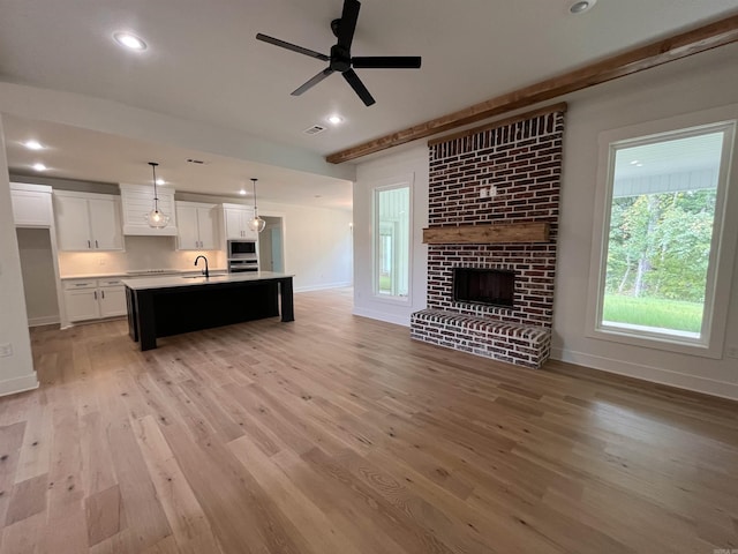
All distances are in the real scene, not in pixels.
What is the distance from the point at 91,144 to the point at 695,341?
22.4 feet

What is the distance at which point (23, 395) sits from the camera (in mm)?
2801

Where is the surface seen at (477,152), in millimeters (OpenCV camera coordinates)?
(1449, -1648, 3994)

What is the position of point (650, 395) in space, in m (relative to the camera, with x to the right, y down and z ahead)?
(2.56, 1.07, 2.73)

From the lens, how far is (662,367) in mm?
2955

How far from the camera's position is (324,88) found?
2955 millimetres

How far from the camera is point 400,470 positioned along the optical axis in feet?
6.03

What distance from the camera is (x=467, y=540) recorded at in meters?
1.40

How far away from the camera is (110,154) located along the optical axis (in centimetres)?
399

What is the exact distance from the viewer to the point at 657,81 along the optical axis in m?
2.80

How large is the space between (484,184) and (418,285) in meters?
1.83

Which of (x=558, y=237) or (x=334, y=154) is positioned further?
(x=334, y=154)

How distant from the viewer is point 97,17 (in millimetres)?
2037

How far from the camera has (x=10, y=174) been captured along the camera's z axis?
5.09 metres

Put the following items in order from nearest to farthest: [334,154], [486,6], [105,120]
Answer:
[486,6] → [105,120] → [334,154]

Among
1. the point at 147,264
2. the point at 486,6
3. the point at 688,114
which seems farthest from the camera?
the point at 147,264

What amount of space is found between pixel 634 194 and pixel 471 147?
189 cm

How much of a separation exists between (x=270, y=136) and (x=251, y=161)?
0.44 metres

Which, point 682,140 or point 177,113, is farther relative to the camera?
point 177,113

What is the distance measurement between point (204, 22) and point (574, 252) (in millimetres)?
4012

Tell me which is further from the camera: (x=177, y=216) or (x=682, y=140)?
(x=177, y=216)

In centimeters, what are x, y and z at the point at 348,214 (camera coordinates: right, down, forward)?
(-69, -215, 1027)

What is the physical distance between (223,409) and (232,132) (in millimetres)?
3517
